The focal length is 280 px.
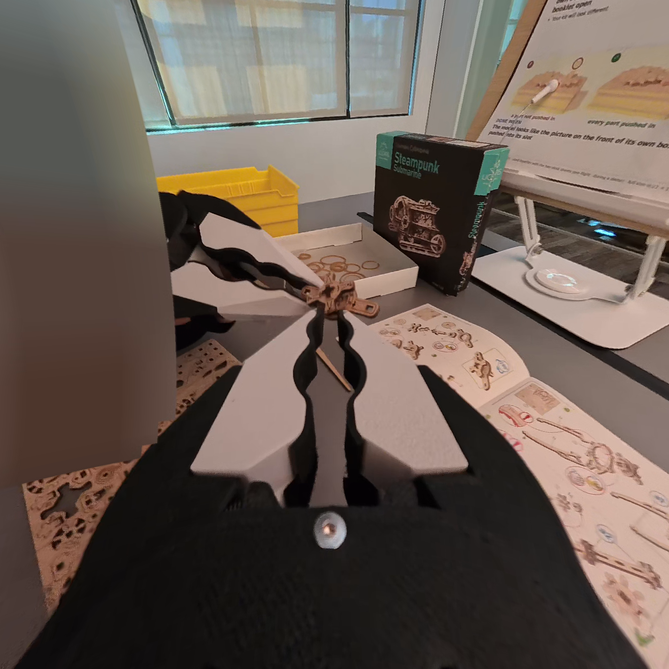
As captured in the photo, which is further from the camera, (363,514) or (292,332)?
(292,332)

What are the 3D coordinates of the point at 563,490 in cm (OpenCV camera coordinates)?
(16.3, 11.1, 20.0)

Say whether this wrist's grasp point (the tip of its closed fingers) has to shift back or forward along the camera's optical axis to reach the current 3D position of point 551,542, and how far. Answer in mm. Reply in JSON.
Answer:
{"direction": "back", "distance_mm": 101}

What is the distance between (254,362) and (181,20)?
2993 millimetres

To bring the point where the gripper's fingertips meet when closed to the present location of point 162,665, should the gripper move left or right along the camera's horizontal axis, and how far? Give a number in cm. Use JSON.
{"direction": "left", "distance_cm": 2.1}

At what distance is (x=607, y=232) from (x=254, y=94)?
3.095 meters

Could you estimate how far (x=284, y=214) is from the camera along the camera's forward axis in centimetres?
47.1

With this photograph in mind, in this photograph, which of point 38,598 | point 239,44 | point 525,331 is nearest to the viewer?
point 38,598

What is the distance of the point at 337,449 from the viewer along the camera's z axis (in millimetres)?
229

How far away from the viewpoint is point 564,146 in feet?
0.947

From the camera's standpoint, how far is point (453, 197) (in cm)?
32.5

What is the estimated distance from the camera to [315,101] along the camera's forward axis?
2.511m

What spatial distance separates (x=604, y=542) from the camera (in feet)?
0.582

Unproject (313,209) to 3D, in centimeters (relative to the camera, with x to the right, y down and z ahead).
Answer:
(-5.2, -30.3, 68.3)

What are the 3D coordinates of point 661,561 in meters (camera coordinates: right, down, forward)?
(0.198, 0.137, 0.170)

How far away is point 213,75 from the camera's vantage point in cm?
213.1

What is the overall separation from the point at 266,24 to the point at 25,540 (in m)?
3.136

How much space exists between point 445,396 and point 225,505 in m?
0.063

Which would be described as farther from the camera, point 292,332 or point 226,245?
point 226,245

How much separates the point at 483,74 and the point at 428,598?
3.821 m

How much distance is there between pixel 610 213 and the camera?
258 mm

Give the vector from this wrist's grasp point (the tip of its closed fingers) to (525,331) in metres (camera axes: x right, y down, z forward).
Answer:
(0.227, 0.010, 0.178)

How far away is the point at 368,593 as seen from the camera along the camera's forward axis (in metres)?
0.043

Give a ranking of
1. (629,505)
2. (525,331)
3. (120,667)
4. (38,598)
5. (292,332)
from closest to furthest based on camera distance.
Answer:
1. (120,667)
2. (292,332)
3. (38,598)
4. (629,505)
5. (525,331)

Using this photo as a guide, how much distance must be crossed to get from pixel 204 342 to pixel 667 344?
0.519 m

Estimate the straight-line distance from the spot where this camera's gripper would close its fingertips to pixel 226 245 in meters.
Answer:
0.090
